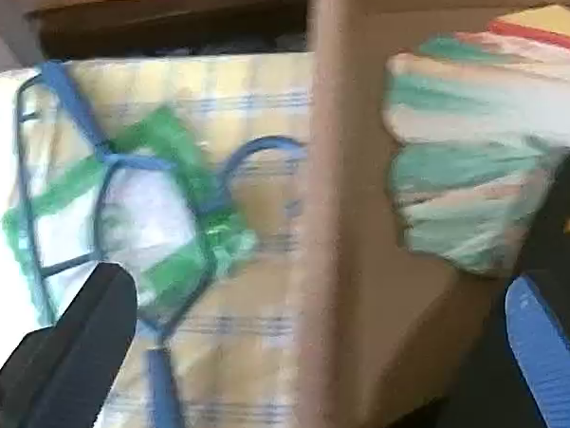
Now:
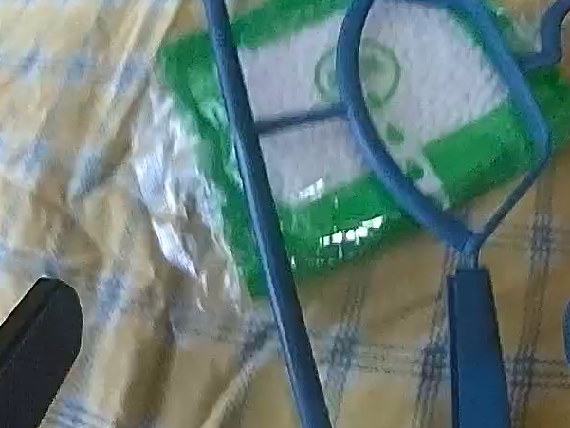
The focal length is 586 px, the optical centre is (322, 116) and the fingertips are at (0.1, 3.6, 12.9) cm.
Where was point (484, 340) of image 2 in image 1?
[165, 393]
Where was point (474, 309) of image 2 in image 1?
[159, 375]
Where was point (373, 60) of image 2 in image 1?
[112, 218]
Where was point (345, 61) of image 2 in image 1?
[93, 222]
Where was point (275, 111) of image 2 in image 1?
[61, 258]
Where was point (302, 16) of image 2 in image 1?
[78, 187]
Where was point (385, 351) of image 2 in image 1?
[131, 400]
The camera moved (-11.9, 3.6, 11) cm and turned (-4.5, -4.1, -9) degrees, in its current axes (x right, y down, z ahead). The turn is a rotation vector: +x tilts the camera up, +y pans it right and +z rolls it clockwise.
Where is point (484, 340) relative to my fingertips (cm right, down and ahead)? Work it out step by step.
In image 1: (165, 393)
Lens distortion: too large to triangulate
Depth ≈ 15.1 cm
Right of the camera ≈ 4.5 cm
Down from the camera ≈ 6.3 cm
Offset = (right, down, depth) - fingertips = (4.5, 6.3, 15.1) - (0.1, 3.6, 12.9) = (4.4, 2.7, 2.2) cm
If I closed now, would that point be between the fingertips? no
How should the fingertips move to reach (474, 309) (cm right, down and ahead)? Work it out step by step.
In image 1: (159, 375)
Lens distortion: too large to triangulate
Depth ≈ 15.6 cm
Right of the camera ≈ 4.3 cm
Down from the camera ≈ 5.5 cm
Offset = (right, down, depth) - fingertips = (4.3, 5.5, 15.6) - (0.1, 3.6, 12.9) = (4.2, 1.9, 2.7) cm
If I closed now, would that point be between the fingertips? no
